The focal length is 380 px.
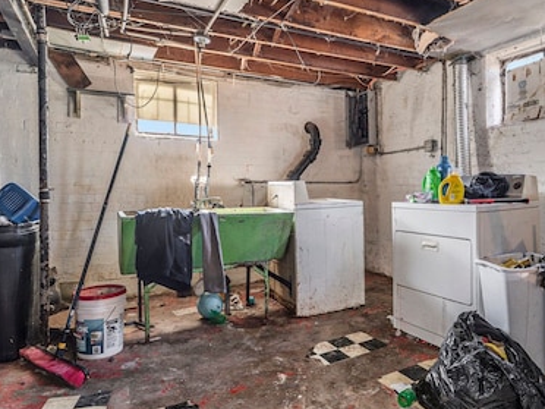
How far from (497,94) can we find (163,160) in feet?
11.2

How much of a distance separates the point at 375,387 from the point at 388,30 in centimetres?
282

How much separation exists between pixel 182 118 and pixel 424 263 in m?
3.06

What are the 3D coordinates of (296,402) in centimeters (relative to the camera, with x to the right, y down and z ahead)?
(15, 104, 207)

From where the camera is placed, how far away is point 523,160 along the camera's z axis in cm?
294

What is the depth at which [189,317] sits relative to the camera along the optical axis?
140 inches

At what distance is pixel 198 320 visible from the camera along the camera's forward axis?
3463 millimetres

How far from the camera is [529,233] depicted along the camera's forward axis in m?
2.41

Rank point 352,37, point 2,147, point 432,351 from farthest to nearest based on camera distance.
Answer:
point 2,147 → point 352,37 → point 432,351

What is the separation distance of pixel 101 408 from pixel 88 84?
9.78ft

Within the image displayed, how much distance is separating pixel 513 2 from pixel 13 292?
3.90m

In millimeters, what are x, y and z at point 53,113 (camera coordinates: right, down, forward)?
(-2030, -876, 3912)

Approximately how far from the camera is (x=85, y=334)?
9.15 ft

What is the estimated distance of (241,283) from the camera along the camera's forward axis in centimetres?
455

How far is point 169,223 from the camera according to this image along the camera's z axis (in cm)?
296

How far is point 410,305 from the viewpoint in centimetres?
271

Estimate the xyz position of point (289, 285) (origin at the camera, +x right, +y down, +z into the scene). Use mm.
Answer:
(184, 724, 3492)

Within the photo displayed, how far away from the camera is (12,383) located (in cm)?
255

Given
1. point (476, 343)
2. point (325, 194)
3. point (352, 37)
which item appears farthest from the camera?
point (325, 194)

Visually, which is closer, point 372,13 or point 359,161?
point 372,13

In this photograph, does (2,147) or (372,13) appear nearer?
(372,13)

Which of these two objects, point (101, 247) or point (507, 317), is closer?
point (507, 317)

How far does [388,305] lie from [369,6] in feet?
8.52
